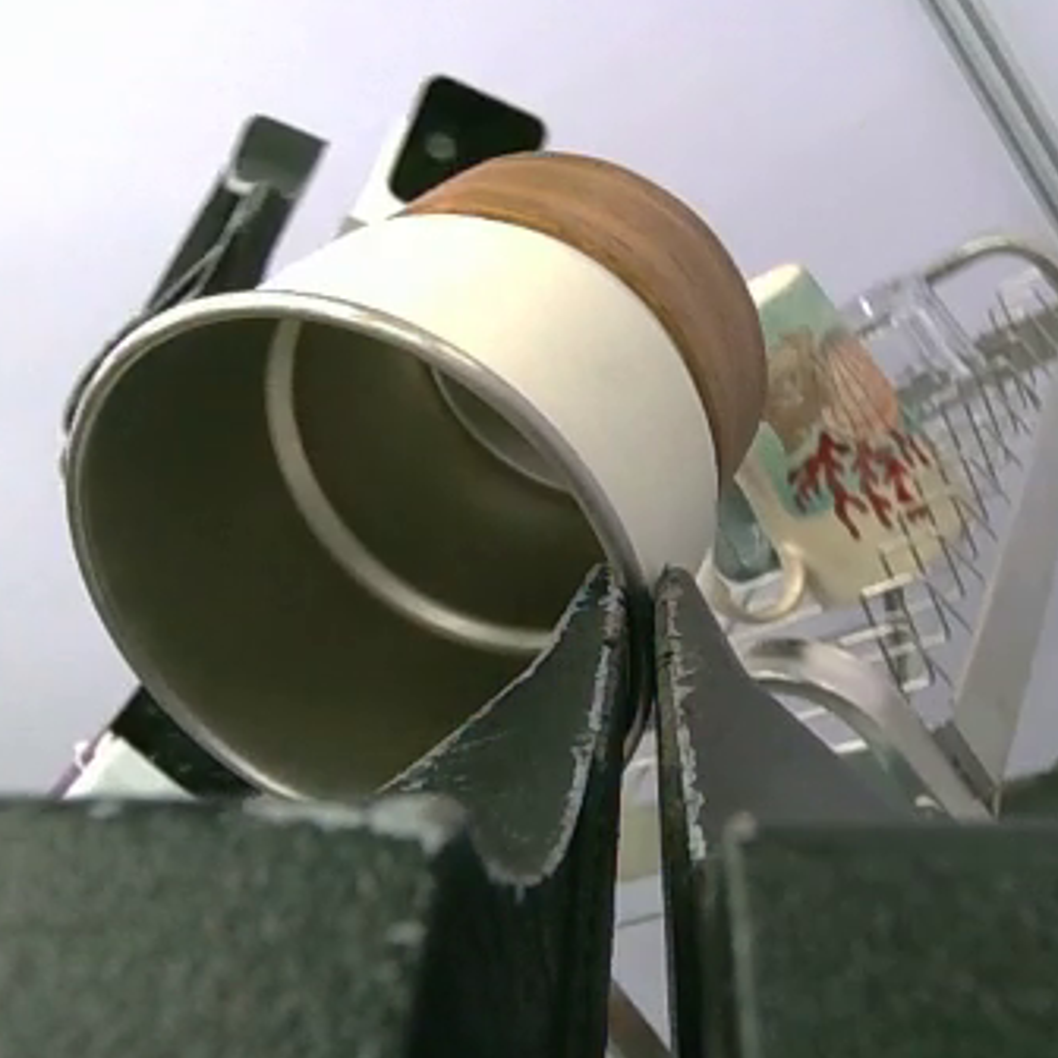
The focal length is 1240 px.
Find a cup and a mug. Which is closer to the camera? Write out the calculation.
Cup: at (354, 473), depth ~ 19.2 cm
Mug: at (851, 492), depth ~ 53.8 cm
Depths: 19.2 < 53.8
Closer: cup
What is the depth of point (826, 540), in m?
0.547
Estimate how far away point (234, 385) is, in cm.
17.1
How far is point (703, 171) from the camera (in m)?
0.896
